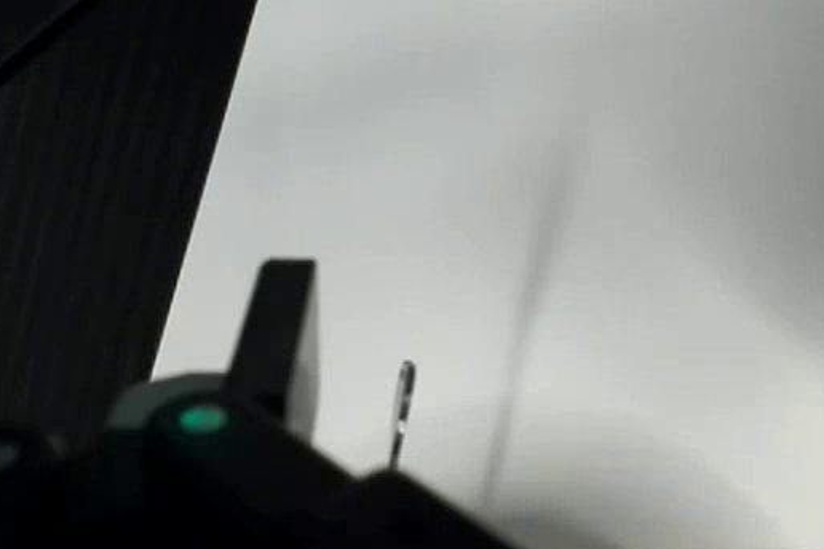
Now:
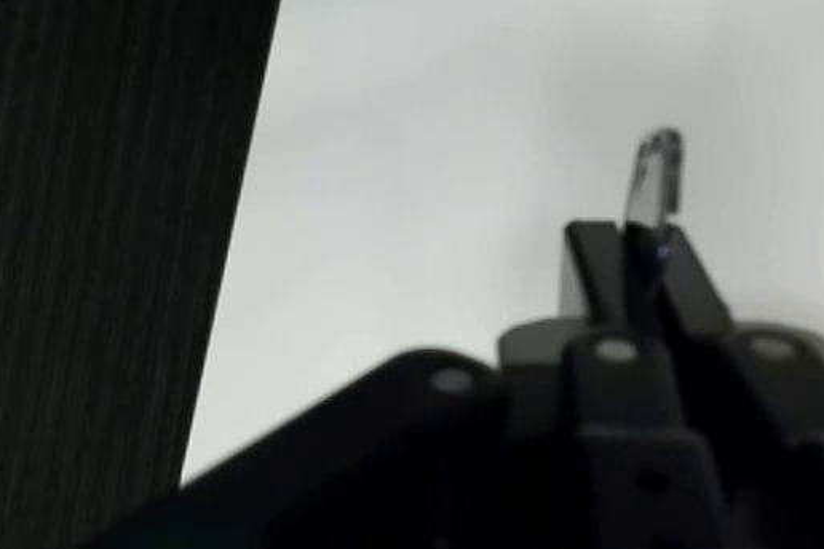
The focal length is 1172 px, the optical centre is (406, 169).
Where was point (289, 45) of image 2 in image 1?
[222, 174]
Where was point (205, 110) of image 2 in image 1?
[188, 122]
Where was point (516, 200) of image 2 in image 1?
[387, 311]
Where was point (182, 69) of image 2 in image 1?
[170, 82]
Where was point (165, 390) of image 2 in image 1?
[134, 377]
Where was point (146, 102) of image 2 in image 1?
[134, 110]
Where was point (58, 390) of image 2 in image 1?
[35, 370]
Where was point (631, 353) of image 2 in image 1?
on the gripper
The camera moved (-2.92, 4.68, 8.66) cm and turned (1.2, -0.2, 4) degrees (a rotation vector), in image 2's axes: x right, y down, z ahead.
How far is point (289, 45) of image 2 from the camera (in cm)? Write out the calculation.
In image 1: (222, 174)
Lens distortion: small
With the camera's turn undone = (222, 174) rotated by (-1.2, 0.2, -4) degrees = (228, 211)
Shift in y = 211 - 45 = 166 px
Pixels from centre = 211 - 169 = 42 px
Depth = (focal length * move down - pixels from centre * move ahead) / shift = (1172 * 4.68 - 42 * 8.66) / 166 = (5484.96 - 363.72) / 166 = 5121.24 / 166 = 30.9 cm
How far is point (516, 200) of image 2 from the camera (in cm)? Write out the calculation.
In image 1: (387, 311)
Lens distortion: small
With the camera's turn undone = (387, 311) rotated by (-1.2, 0.2, -4) degrees = (402, 337)
Shift in y = 337 - 200 = 137 px
Pixels from centre = 337 - 169 = 168 px
Depth = (focal length * move down - pixels from centre * move ahead) / shift = (1172 * 4.68 - 168 * 8.66) / 137 = (5484.96 - 1454.88) / 137 = 4030.08 / 137 = 29.4 cm
